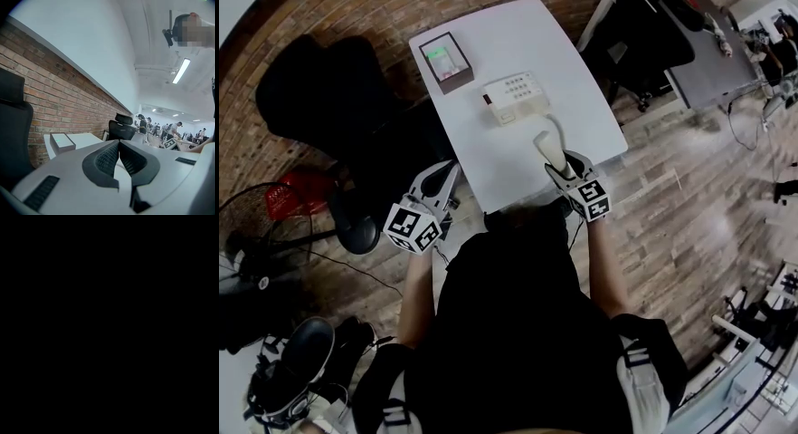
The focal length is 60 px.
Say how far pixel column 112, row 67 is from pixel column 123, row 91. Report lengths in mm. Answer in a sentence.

The distance from pixel column 112, row 67 to pixel column 123, row 91 is 656 mm.

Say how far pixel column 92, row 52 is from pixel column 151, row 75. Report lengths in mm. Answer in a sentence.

The distance from pixel column 92, row 52 to pixel column 151, row 75 is 2696 mm.

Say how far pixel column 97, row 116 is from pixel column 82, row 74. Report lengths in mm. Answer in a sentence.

The distance from pixel column 97, row 116 to pixel column 82, row 74 is 669 mm.

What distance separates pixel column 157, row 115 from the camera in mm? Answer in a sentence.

The photo places pixel column 157, row 115 at a depth of 3722 mm.

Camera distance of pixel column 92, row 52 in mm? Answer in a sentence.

The camera depth at pixel column 92, row 52 is 567 mm.

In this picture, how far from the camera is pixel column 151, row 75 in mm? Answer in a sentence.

The camera depth at pixel column 151, row 75 is 2156 mm.

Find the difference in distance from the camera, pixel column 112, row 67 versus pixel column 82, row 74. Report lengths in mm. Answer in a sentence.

Pixel column 112, row 67 sits deeper in the scene than pixel column 82, row 74, by 199 mm.

